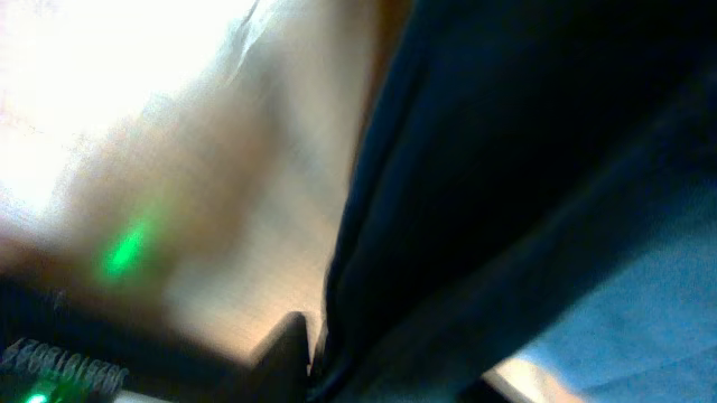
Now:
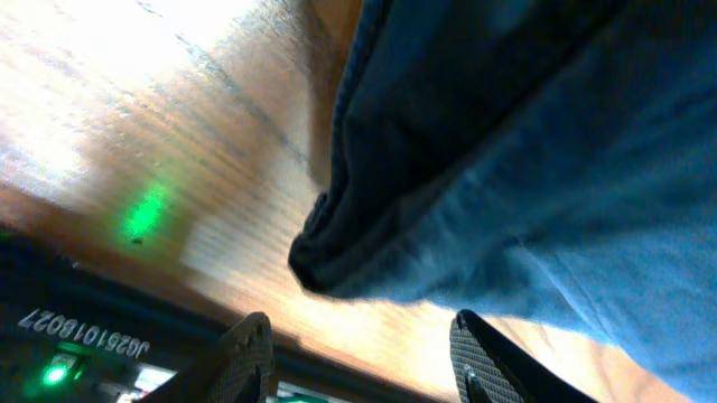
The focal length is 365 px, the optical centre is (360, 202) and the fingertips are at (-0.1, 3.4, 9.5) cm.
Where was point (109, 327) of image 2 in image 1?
[87, 359]
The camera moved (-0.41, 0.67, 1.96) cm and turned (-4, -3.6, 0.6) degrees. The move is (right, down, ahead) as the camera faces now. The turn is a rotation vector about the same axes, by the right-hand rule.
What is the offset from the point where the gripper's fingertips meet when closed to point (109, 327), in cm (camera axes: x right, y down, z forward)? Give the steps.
Same point in image 1: (87, 359)
Lens distortion: small
Without the rotation = (87, 359) rotated by (4, 3.6, -0.6) degrees = (129, 326)
Disparity in x = 129 - 109 = 20 px
Pixels from centre = 129 - 360 = -231 px
Depth = (focal length × move right - pixels from centre × move ahead) / disparity = (365 × (-0.41) - (-231) × 1.96) / 20 = (-149.65 - (-452.76)) / 20 = 303.11 / 20 = 15.2 cm
Right of the camera ≈ -10.6 cm
Down from the camera ≈ 5.3 cm
Offset = (right, down, depth) - fingertips = (-10.6, 5.3, 15.2) - (-0.1, 3.4, 9.5) = (-10.5, 1.9, 5.7) cm
Between the fingers? no
